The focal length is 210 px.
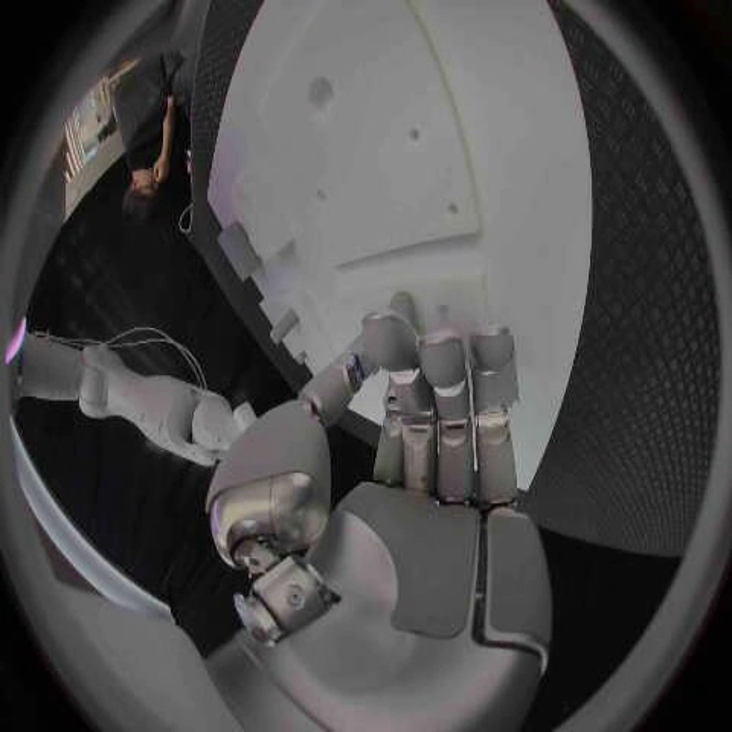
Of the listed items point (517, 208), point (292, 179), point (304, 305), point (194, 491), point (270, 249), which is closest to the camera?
point (517, 208)

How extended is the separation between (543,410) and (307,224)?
209 mm

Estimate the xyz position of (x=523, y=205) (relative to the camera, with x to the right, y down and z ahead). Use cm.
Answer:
(6.5, -5.4, 6.2)

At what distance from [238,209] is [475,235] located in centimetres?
21.6

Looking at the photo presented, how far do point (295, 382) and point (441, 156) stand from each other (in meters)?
0.57

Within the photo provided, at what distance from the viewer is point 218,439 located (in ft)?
0.95

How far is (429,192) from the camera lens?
0.258ft

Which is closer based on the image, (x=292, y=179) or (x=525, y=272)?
(x=525, y=272)

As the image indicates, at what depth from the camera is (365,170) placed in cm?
8.8

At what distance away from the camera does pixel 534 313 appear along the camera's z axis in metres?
0.09

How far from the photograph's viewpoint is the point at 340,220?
0.390 ft

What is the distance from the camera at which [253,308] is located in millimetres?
402

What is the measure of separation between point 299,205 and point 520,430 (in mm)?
225

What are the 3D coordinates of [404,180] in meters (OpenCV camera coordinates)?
(0.017, -0.070, 0.081)

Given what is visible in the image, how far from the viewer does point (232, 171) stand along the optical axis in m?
0.15

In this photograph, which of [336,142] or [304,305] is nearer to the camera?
[336,142]

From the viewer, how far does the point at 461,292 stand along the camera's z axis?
101mm
